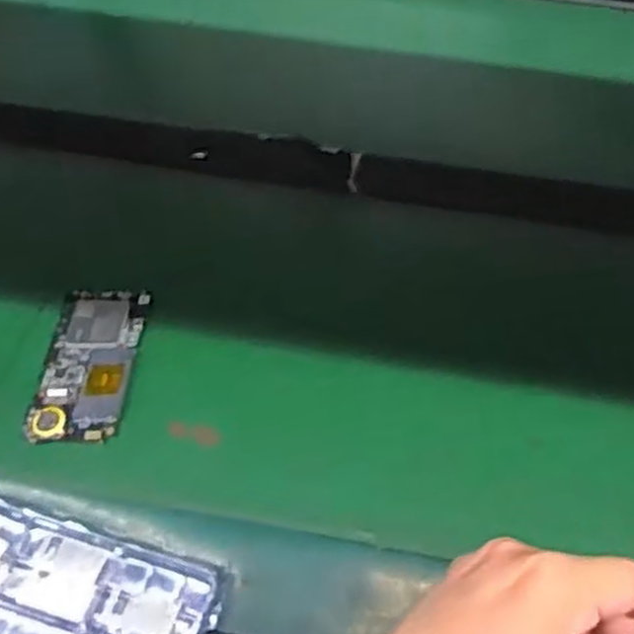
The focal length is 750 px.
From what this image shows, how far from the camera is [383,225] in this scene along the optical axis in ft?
2.215

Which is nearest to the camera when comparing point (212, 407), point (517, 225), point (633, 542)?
point (633, 542)

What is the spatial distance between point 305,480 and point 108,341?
0.190 metres

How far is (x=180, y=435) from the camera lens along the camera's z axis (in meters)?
0.563

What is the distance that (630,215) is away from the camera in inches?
23.64

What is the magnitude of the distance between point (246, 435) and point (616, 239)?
344 millimetres

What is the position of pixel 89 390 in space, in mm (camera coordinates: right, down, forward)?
(-160, 50, 587)

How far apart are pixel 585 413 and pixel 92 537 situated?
0.341 m

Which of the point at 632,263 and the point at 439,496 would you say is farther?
the point at 632,263

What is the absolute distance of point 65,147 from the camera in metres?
0.733

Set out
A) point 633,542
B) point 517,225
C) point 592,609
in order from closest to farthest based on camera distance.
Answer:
point 592,609
point 633,542
point 517,225

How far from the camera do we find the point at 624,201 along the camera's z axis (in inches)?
23.67

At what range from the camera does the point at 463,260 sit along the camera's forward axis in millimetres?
668

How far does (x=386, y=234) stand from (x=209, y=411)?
22.5 centimetres

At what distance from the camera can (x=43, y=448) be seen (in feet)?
1.848

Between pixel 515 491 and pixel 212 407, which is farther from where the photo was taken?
pixel 212 407

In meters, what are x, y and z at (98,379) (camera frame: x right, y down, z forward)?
(-0.155, 0.043, 0.590)

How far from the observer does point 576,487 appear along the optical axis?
51.2 centimetres

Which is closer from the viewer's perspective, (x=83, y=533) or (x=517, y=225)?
(x=83, y=533)

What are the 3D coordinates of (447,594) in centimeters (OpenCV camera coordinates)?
(5.2, 10.6, 29.3)

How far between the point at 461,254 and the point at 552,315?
3.89 inches

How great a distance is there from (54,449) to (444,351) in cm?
32.2

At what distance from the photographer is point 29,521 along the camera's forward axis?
1.718 feet
